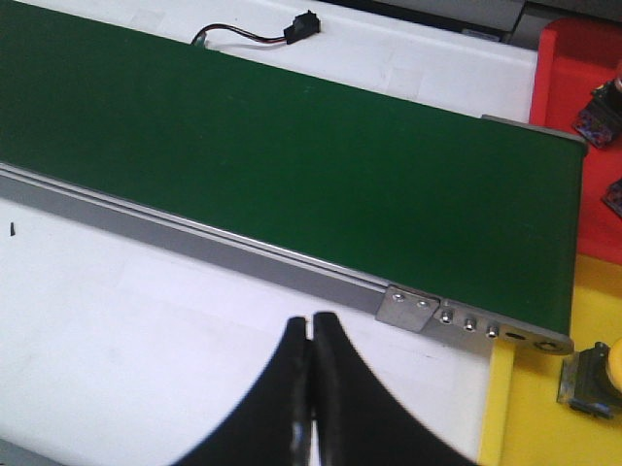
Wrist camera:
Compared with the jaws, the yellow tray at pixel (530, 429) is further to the right in the image.
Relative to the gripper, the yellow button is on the right.
